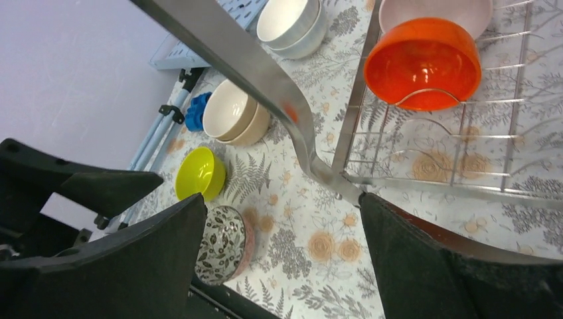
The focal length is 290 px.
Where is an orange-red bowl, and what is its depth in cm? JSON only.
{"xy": [423, 56], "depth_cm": 29.9}
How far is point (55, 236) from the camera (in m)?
0.236
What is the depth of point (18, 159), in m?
0.217
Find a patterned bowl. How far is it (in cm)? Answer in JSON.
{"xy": [228, 242], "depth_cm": 48.4}
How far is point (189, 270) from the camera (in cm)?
12.4
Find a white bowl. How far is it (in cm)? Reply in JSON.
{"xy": [470, 18], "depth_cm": 30.3}
